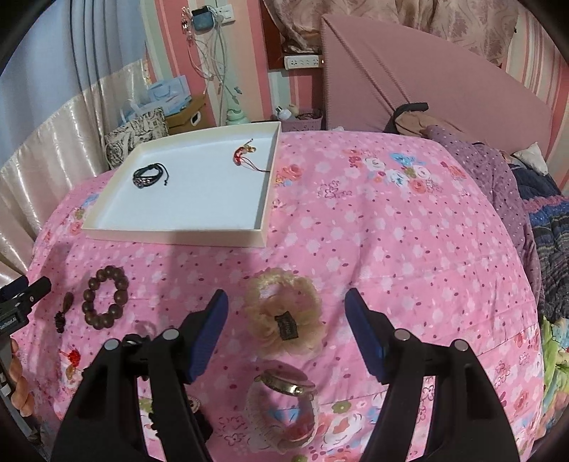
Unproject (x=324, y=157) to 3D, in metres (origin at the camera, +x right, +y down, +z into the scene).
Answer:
(0.061, -0.117, 0.322)

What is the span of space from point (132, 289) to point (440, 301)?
0.36 meters

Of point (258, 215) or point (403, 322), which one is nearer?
point (403, 322)

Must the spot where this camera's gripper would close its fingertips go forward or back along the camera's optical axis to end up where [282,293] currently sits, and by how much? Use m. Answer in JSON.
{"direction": "forward", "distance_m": 0.069}

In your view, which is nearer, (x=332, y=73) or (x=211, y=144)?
(x=211, y=144)

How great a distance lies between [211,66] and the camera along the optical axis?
0.72 m

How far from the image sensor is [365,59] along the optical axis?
61.4cm

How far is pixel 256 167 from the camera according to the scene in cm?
33.2

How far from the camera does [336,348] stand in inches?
6.82

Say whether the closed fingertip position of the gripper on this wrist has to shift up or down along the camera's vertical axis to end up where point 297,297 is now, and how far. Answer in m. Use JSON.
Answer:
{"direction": "down", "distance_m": 0.022}

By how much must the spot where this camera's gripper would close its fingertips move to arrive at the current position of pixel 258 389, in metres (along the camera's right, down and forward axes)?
(-0.023, 0.093, 0.018)

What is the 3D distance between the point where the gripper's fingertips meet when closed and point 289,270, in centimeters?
9.6

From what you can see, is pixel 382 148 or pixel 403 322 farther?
pixel 382 148

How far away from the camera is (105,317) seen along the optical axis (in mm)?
188

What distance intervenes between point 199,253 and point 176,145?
28.1 centimetres

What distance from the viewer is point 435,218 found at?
242mm

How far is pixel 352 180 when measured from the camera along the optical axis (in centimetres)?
28.7

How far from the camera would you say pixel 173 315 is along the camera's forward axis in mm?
203

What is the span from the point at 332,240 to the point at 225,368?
0.17 metres

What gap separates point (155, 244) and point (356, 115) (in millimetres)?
876

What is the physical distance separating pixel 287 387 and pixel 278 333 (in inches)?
2.01

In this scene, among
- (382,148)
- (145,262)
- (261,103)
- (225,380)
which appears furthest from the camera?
(261,103)

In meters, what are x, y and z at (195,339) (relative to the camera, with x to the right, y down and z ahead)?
(-0.034, 0.040, 0.072)

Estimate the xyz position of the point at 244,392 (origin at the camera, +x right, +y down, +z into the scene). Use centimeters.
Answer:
(-3.6, 14.1, 15.5)

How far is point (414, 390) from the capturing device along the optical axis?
4.3 cm

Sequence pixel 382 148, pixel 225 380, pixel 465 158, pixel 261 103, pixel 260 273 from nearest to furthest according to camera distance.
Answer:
pixel 225 380, pixel 260 273, pixel 382 148, pixel 465 158, pixel 261 103

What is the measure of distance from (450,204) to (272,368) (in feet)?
1.04
